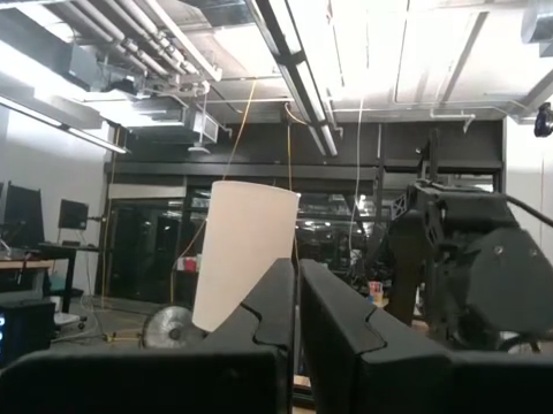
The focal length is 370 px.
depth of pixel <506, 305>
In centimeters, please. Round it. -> 27 centimeters
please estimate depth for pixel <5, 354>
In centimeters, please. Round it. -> 322 centimeters
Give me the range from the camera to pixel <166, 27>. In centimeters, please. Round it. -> 338 centimeters
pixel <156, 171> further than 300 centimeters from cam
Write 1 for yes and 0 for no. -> 1
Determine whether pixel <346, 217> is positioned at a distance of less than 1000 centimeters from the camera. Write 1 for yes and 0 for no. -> 1
